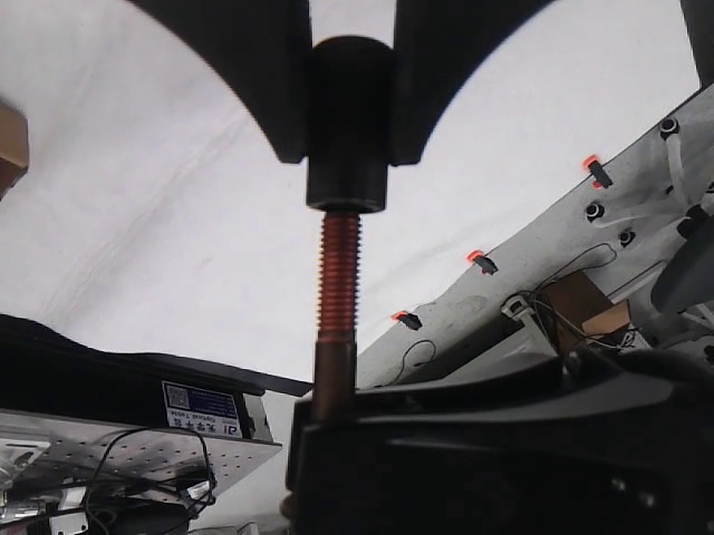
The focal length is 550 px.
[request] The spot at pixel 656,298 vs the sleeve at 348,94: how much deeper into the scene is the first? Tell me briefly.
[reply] My estimate is 187.9 centimetres.
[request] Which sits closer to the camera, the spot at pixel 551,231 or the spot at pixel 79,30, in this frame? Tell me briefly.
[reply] Going with the spot at pixel 79,30.
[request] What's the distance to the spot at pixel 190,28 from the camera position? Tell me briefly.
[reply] Estimated at 7.0 centimetres.
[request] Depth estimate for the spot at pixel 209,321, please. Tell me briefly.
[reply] 60.6 centimetres or so.
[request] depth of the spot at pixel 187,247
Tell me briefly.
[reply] Roughly 51.2 centimetres from the viewpoint.
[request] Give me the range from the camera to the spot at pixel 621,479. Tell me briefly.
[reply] Looks like 8.9 centimetres.
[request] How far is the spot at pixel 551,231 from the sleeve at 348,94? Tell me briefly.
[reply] It's about 224.6 centimetres.
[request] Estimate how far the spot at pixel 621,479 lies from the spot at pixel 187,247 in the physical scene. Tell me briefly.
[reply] Looks like 47.1 centimetres.
